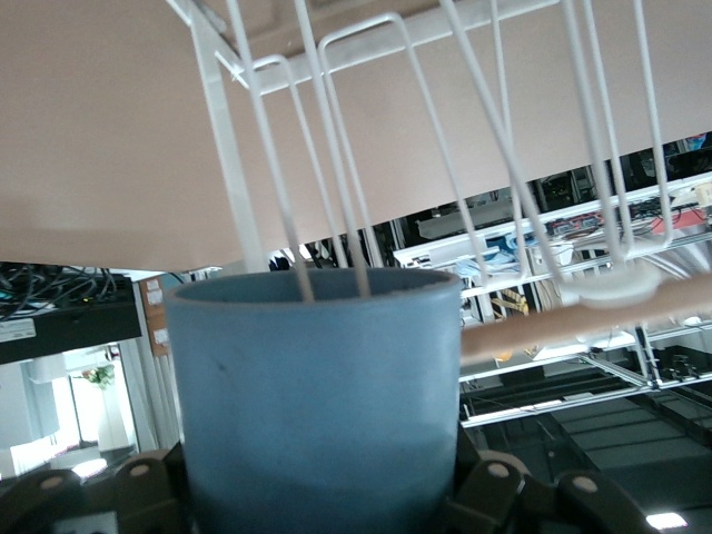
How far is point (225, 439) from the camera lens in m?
0.092

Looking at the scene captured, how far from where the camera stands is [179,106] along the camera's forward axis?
0.272 m

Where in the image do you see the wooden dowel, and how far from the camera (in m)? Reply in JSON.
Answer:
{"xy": [579, 320], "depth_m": 0.153}

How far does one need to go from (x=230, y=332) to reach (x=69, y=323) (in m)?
0.773

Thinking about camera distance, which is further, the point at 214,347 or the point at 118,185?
the point at 118,185

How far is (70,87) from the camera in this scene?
8.95 inches

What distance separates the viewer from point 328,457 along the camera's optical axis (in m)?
0.089

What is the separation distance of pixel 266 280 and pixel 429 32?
183 mm

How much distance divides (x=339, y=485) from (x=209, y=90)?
0.162 meters

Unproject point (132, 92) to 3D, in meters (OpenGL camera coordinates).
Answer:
(-0.130, 0.103, -0.246)

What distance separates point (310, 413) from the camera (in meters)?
0.087

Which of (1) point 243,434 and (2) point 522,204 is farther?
(2) point 522,204

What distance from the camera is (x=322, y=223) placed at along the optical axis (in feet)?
2.392

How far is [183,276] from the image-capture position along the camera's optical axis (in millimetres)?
906

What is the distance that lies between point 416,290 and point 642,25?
1.052 feet

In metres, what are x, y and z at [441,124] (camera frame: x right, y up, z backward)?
(0.078, 0.141, -0.411)

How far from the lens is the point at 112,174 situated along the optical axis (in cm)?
34.3
